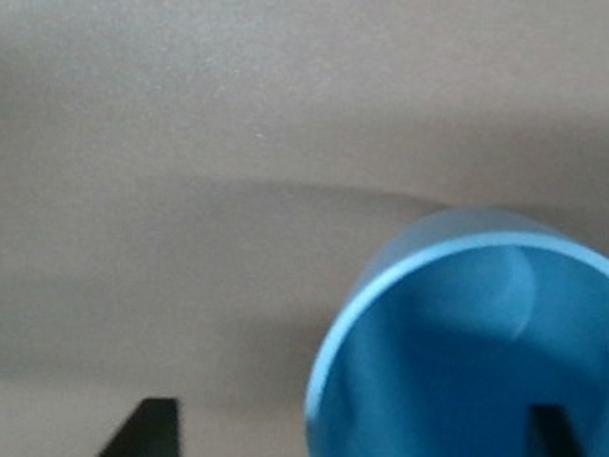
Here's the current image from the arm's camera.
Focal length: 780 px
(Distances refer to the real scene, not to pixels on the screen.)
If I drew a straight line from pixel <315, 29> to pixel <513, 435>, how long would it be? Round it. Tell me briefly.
The 3D distance between pixel <315, 29> and pixel <513, 435> comes to 14 centimeters.
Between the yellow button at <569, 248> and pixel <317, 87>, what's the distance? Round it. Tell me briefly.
This photo doesn't show any yellow button.
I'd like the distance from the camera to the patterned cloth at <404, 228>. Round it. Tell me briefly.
This photo doesn't show any patterned cloth.
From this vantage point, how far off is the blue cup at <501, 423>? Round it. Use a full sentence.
Measured from the camera, the blue cup at <501, 423> is 22 centimeters away.
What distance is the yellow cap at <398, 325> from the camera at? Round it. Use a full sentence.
I can't answer that: there isn't a yellow cap in the photo.
